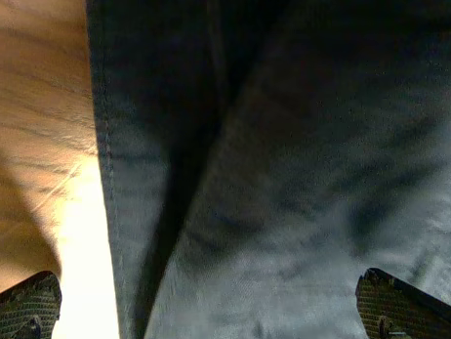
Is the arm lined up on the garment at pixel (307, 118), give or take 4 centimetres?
nope

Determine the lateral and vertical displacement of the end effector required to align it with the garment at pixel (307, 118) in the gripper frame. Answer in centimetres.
right by 3.2 centimetres, then up by 4.4 centimetres

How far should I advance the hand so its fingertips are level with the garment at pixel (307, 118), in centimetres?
2.6 centimetres

